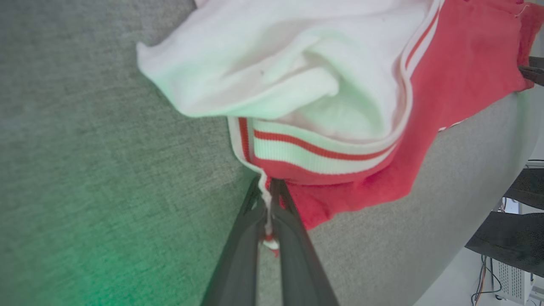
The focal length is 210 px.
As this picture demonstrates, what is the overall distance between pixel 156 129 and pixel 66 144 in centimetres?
3.0

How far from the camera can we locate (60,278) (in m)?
0.071

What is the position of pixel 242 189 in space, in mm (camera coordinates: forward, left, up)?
(96, 13, -20)

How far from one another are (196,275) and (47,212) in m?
0.061

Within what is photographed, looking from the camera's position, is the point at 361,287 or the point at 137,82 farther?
the point at 361,287

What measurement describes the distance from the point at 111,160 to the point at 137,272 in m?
0.046

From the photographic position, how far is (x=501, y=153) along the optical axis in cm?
22.1

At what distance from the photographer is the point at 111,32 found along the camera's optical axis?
0.076 m

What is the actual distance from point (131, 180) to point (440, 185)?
21.8 centimetres

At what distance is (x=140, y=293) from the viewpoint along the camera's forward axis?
0.267ft

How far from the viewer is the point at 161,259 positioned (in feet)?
0.275

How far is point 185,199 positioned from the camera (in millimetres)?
87

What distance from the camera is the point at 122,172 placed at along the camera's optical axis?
0.078 m

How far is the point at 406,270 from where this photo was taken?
16.2cm

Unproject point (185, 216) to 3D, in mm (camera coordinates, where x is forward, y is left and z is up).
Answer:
(87, 36, -30)

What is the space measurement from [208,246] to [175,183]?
3.2 cm

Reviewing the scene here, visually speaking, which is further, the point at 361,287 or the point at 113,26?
the point at 361,287

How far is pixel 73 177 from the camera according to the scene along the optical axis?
0.237ft

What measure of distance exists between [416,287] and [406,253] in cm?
4.9

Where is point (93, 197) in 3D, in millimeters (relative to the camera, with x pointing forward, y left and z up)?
(75, 66, -19)

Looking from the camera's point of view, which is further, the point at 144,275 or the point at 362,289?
the point at 362,289
